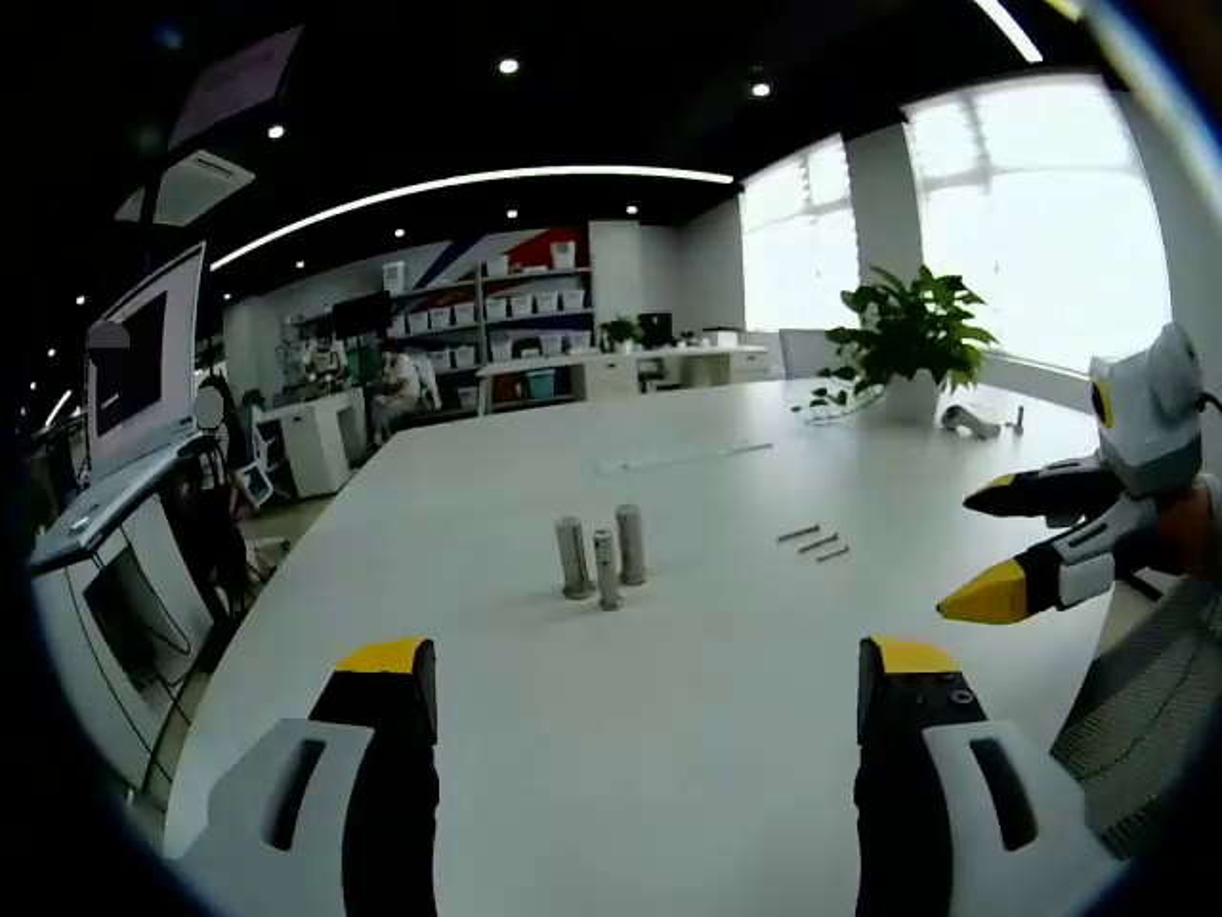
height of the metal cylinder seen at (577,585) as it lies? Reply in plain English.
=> It stands 6.3 cm high.
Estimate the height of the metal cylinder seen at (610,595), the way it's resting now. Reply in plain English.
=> It stands 5.7 cm high.
